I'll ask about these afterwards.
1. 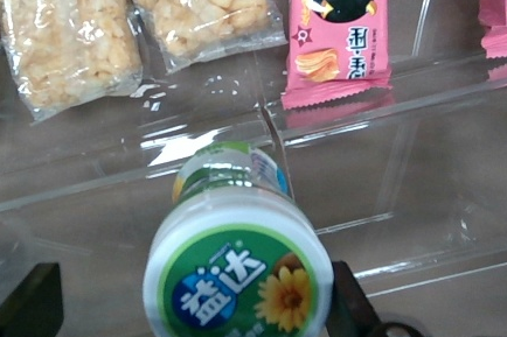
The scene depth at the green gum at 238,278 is 13 centimetres.
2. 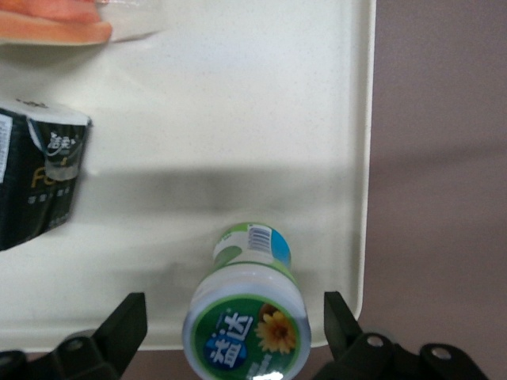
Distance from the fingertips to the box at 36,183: 12 centimetres.
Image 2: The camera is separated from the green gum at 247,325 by 13 centimetres.
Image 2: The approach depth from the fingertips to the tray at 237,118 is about 4 centimetres.
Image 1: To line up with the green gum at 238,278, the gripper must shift right.
